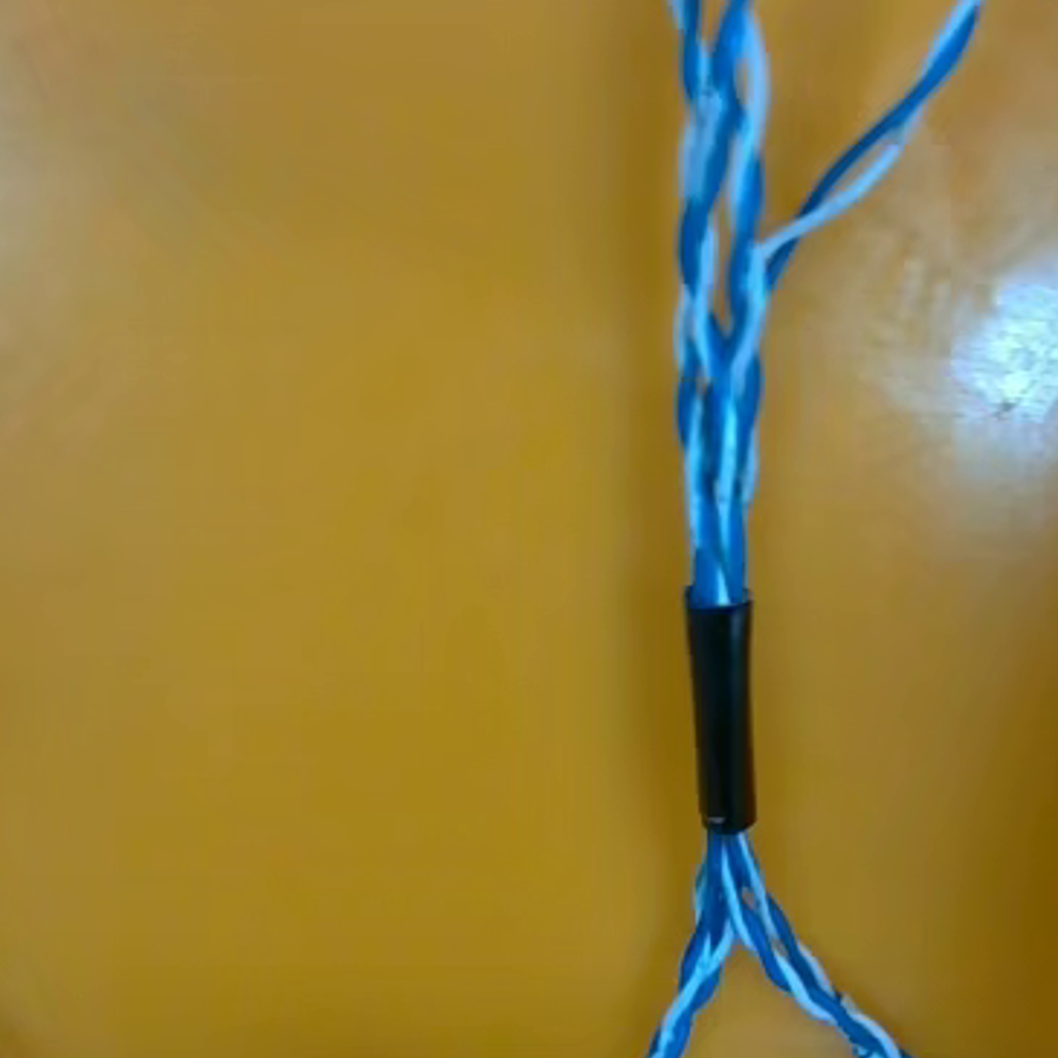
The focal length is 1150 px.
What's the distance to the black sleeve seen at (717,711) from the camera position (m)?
It's 0.097 metres away.

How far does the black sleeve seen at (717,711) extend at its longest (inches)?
That's around 0.8 inches.

